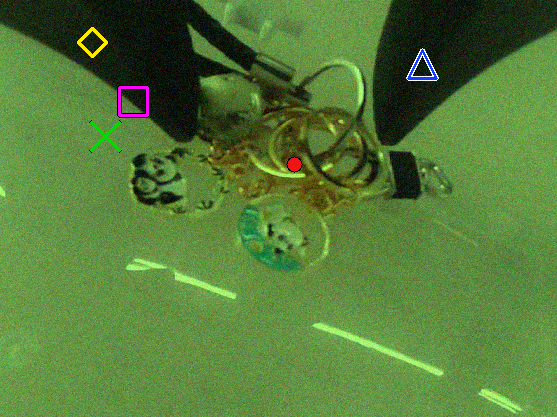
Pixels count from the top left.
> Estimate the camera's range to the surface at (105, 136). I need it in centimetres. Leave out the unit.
14.4
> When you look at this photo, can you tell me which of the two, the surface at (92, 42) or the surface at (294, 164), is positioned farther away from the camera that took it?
surface at (294, 164)
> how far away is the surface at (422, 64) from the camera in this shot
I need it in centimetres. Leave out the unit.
7.8
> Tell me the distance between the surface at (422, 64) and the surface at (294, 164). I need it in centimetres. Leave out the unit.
5.1
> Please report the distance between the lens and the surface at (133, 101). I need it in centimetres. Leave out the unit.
9.4
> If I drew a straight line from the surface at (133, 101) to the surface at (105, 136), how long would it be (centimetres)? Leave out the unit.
5.6
